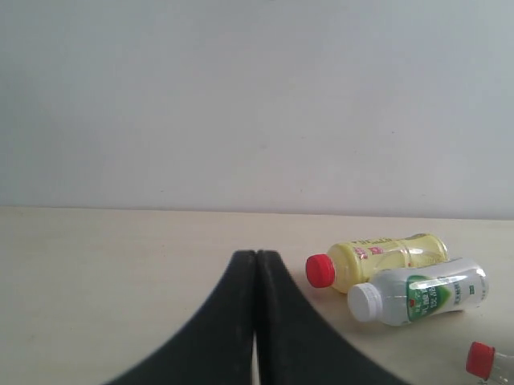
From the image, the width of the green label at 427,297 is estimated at 0.041 m.
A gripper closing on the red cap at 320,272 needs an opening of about 0.037 m.
